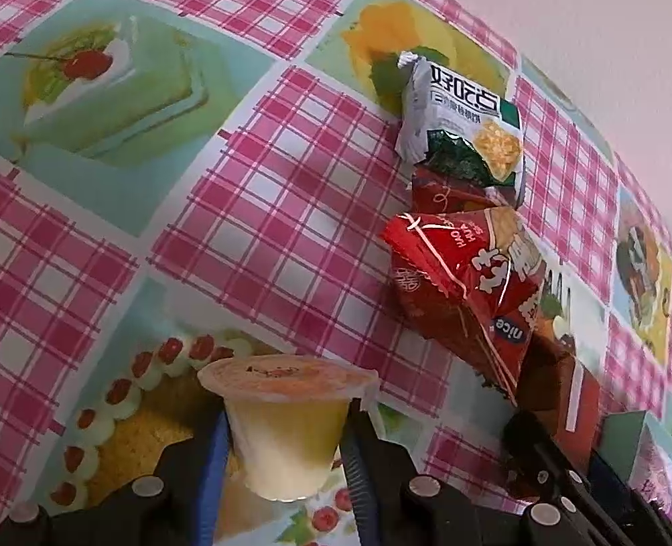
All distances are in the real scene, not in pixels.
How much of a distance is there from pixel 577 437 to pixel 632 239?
20.4cm

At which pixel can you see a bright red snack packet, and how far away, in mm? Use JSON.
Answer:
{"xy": [470, 280], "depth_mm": 121}

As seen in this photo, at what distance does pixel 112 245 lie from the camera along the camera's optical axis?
0.12 metres

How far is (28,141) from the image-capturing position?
0.12 metres

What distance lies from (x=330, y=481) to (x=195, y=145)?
0.13 metres

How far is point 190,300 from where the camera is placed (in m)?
0.13

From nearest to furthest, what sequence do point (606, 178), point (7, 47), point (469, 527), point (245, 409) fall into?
point (469, 527) < point (245, 409) < point (7, 47) < point (606, 178)

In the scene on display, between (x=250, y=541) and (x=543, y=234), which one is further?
(x=543, y=234)

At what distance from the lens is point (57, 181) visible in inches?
4.64

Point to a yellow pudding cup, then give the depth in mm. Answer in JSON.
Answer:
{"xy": [287, 381], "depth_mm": 105}

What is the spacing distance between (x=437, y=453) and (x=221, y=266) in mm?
107

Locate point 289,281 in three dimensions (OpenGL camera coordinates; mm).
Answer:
(-16, -3, -143)

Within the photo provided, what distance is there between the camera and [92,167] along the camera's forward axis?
0.410ft

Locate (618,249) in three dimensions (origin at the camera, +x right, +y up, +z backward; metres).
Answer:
(0.214, 0.022, -0.258)

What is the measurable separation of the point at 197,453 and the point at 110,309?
5.9 cm

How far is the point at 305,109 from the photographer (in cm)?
17.3

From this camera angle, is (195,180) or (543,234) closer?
(195,180)

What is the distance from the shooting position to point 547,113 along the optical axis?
0.841 feet

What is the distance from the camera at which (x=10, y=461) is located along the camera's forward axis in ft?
0.28

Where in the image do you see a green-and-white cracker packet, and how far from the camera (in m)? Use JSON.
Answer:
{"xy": [467, 126], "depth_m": 0.177}
